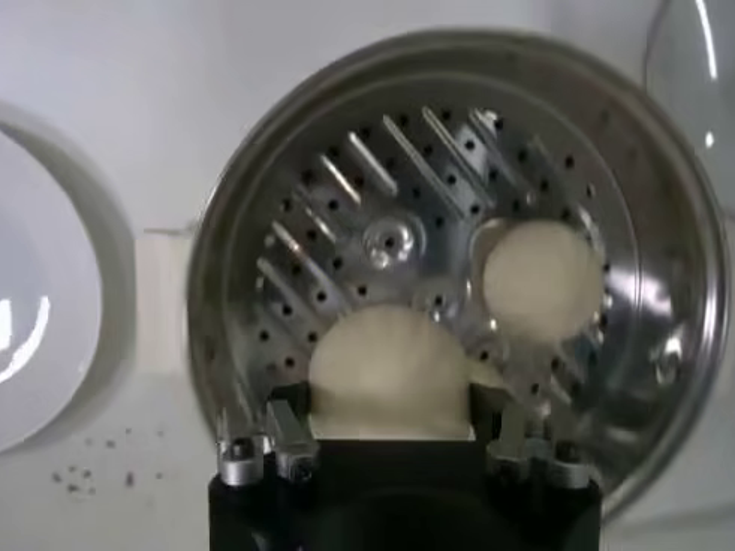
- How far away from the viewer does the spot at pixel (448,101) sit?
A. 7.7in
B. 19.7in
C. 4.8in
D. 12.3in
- D.
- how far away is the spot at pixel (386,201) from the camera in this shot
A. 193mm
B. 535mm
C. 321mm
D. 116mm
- C.
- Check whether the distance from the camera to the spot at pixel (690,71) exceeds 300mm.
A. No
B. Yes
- B.
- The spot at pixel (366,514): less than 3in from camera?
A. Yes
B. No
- B.
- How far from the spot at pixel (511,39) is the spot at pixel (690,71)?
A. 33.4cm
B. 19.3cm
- A.
